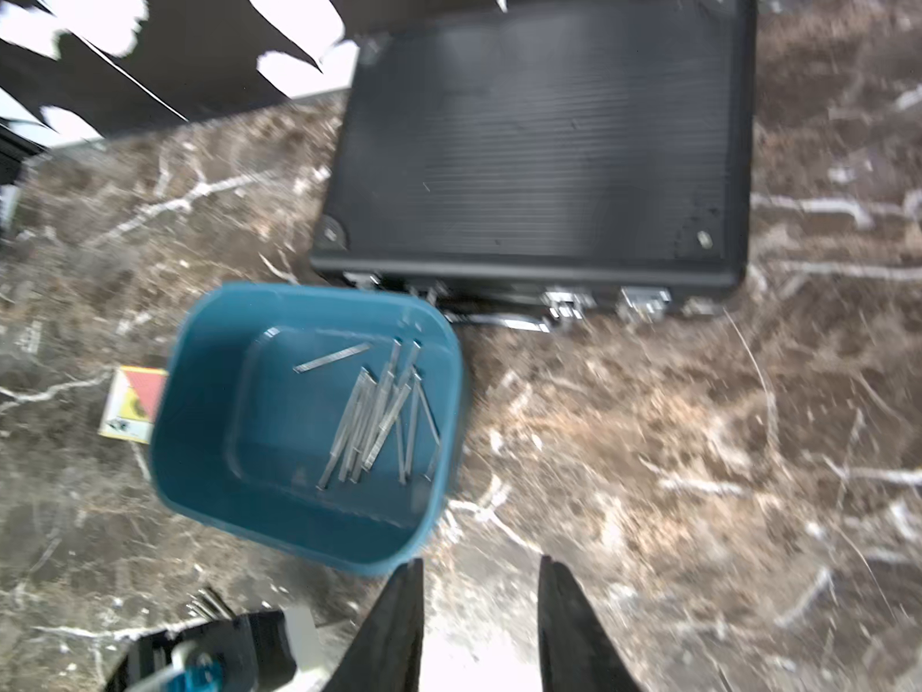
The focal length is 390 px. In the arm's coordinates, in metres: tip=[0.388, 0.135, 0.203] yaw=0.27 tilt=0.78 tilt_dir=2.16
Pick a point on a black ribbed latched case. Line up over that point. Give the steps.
Black ribbed latched case: at (544, 154)
Where the gripper would land: (560, 507)
Gap right in the image ≈ 0.008 m, ignoring height (the point only appears left of the landing spot because of the viewpoint)
Gap up in the image ≈ 0.214 m
Image right, in the arm's axes = (cos(yaw), sin(yaw)) = (cos(0.27), sin(0.27)) = (0.964, 0.267)
Image up, in the arm's axes = (-sin(yaw), cos(yaw)) = (-0.267, 0.964)
Move = gap right × image right + gap up × image up = 0.008 × (0.964, 0.267) + 0.214 × (-0.267, 0.964) = (-0.049, 0.208) m
Target = tip + move = (0.388, 0.135) + (-0.049, 0.208) = (0.339, 0.343) m
Distance to move = √((-0.049)² + 0.208²) = 0.214 m
Already lined up (within 0.02 m)? 0.214 ≥ 0.02, so no
